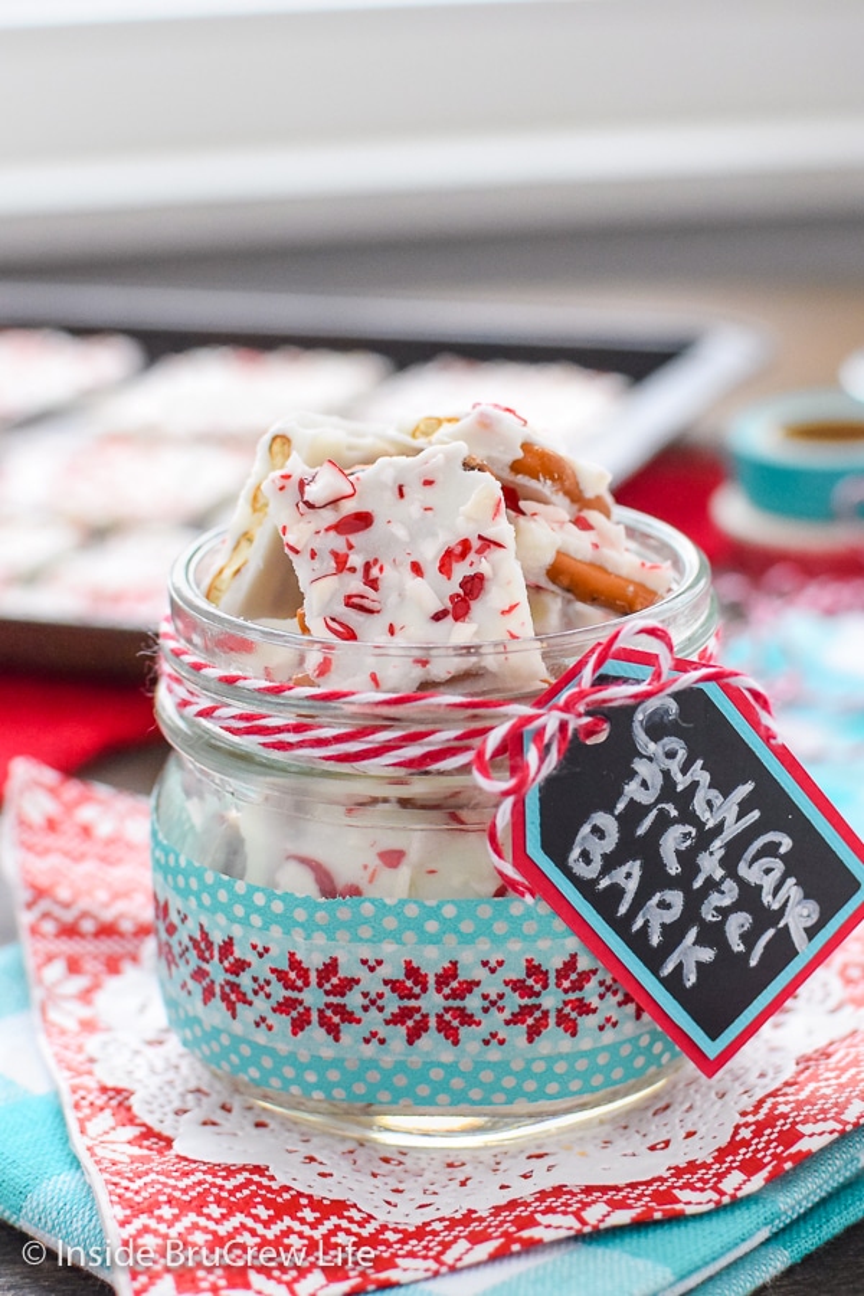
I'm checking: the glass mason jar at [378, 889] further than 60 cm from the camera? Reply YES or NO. NO
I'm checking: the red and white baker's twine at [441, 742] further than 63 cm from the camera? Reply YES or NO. NO
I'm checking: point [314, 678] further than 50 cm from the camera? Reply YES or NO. NO
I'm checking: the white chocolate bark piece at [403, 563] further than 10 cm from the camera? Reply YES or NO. YES
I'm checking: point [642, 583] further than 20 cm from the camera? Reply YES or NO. YES
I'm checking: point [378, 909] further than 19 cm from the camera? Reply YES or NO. YES
